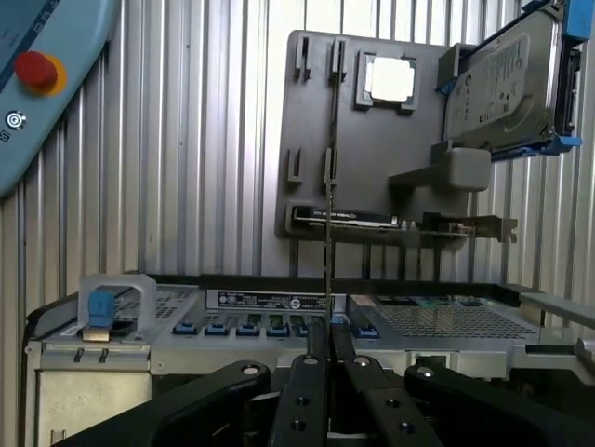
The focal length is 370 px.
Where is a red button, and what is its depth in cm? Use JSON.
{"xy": [35, 72], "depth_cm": 31.3}
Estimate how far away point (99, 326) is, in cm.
22.1
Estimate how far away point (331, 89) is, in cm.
38.0
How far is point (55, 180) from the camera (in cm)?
37.1
